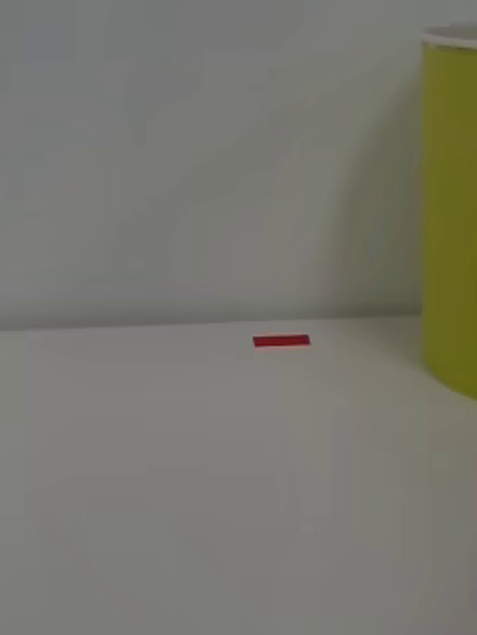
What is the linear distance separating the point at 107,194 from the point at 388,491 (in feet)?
1.093

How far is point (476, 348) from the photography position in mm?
507

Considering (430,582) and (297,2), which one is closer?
(430,582)

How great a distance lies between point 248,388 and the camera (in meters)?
0.550

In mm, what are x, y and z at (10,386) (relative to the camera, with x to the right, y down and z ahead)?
(-173, 53, 564)

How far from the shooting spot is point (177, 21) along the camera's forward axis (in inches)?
22.12

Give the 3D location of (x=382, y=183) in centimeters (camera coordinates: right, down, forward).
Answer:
(11.6, -10.6, 61.2)

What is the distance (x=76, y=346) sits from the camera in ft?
2.049

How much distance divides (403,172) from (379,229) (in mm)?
49

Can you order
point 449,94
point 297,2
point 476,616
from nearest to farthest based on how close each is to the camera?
point 476,616 < point 449,94 < point 297,2

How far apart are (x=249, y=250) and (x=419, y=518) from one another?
298 mm

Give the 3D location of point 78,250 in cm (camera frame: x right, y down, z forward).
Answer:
(-13.3, -5.5, 63.3)

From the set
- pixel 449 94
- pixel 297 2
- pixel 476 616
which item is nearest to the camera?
pixel 476 616

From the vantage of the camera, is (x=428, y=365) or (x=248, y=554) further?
(x=428, y=365)

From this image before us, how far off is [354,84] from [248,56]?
83mm

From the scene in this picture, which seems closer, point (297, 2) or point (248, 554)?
point (248, 554)

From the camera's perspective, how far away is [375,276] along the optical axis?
64.6 cm

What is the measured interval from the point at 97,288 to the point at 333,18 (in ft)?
0.924

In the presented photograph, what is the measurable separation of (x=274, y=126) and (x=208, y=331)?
0.174m

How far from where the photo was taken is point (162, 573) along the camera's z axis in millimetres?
371

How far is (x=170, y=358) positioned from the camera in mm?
597

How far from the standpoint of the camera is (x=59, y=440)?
1.617ft

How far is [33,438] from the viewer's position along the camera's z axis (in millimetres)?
497
